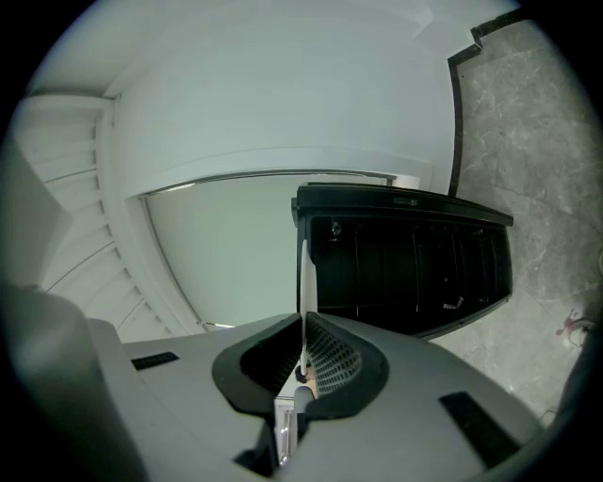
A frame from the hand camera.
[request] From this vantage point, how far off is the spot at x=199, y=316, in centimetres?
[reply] 161.4cm
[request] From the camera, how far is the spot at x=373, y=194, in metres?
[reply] 0.323m
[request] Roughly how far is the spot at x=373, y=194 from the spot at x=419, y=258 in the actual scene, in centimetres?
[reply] 56.9cm
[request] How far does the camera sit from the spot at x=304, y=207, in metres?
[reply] 0.284m
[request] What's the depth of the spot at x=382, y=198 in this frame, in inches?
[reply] 12.8in
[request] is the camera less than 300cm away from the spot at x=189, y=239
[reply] yes
